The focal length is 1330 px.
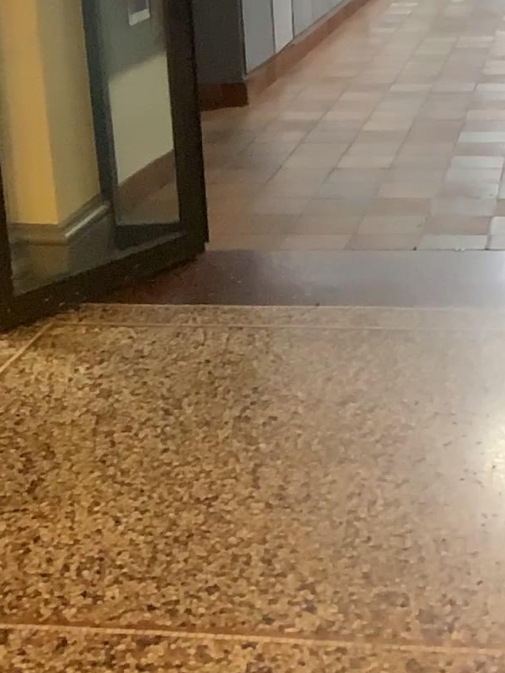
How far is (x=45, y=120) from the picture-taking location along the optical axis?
4.47 m

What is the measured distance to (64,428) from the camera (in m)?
3.48

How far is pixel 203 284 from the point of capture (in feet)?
14.5

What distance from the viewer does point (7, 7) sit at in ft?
13.8

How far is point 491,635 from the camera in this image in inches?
98.5

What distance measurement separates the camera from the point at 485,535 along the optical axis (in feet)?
9.30

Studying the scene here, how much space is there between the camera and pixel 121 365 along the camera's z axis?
152 inches

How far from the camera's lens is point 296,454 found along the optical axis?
10.7ft

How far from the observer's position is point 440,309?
406cm
